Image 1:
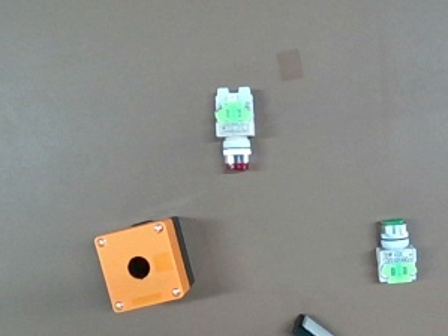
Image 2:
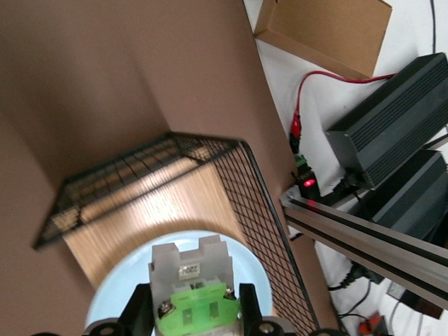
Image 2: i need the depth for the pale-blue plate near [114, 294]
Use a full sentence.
The photo places the pale-blue plate near [114, 294] at a depth of 0.293 m.
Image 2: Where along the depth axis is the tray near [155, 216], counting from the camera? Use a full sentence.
Measured from the camera, the tray near [155, 216] is 0.315 m away.
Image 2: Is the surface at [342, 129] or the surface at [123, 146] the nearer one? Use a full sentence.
Looking at the surface at [342, 129] and the surface at [123, 146], what sits nearer the lens is the surface at [123, 146].
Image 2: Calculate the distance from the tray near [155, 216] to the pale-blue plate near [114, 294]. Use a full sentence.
The vector from the tray near [155, 216] to the pale-blue plate near [114, 294] has a length of 0.079 m.
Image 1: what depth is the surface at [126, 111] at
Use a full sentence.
The z-distance from the camera to the surface at [126, 111] is 0.625 m.
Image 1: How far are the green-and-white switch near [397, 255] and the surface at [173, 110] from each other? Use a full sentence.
The estimated distance from the surface at [173, 110] to the green-and-white switch near [397, 255] is 0.274 m.
